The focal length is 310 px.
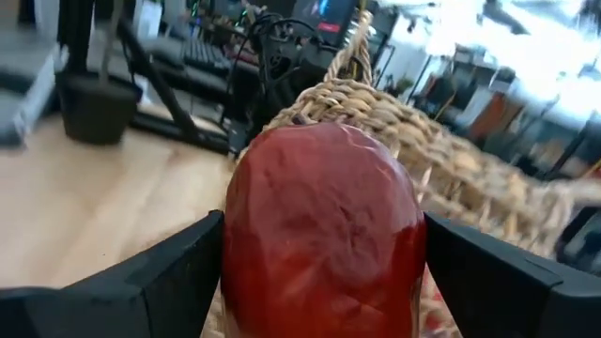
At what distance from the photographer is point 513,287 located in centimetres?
6.7

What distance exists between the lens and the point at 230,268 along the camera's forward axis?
8.4cm

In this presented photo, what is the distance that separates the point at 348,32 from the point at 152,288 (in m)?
0.956

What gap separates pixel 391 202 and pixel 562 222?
0.216 meters

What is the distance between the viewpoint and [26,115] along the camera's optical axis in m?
0.462

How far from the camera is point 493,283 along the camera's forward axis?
0.238 feet

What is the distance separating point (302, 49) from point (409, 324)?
1.542ft

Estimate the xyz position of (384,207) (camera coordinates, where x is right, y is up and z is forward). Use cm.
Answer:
(2.3, -0.9, 8.0)

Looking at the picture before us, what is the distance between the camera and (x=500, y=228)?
0.200 meters

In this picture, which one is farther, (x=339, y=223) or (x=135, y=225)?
(x=135, y=225)

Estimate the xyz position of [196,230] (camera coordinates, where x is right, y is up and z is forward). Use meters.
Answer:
(-0.029, -0.017, 0.087)

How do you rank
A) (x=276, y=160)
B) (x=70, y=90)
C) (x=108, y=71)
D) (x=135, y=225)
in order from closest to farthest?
(x=276, y=160), (x=135, y=225), (x=70, y=90), (x=108, y=71)

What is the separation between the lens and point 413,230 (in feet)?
0.276

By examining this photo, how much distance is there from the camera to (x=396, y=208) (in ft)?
0.268

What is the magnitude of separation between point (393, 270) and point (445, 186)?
0.453 feet

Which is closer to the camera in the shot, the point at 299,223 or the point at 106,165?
the point at 299,223

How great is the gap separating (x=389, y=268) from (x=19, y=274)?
1.087ft

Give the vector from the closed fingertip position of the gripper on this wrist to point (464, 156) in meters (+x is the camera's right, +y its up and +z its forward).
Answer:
(0.100, 0.028, 0.092)

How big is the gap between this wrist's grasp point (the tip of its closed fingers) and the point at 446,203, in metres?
0.116

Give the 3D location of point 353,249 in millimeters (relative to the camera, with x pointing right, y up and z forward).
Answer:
(14, -20, 76)

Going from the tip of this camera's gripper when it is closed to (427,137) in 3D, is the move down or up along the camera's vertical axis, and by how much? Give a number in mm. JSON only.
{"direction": "up", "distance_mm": 41}

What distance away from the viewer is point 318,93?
0.232 meters

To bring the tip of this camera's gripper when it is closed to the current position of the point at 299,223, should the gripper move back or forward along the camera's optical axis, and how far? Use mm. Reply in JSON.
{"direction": "back", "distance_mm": 31}

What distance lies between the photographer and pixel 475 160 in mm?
204

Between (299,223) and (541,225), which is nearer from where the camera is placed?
(299,223)

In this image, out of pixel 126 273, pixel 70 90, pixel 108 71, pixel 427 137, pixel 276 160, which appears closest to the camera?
pixel 126 273

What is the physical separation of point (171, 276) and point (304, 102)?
7.68 inches
